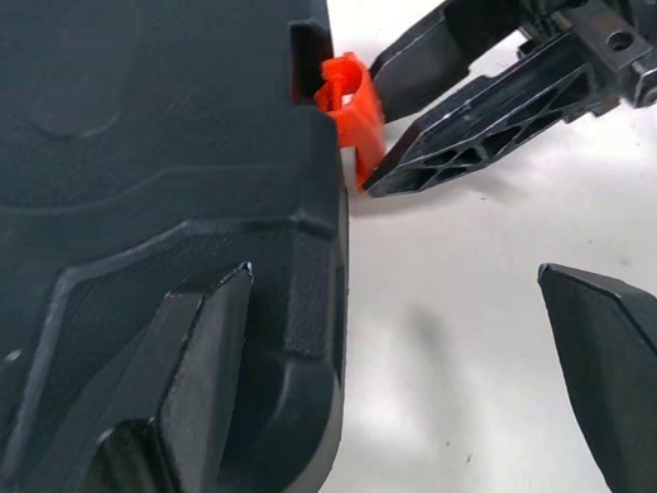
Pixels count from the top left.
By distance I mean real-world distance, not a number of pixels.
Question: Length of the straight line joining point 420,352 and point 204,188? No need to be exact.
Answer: 8 cm.

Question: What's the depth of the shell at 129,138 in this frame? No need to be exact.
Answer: 13 cm.

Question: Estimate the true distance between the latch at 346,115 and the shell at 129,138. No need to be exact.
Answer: 6 cm.

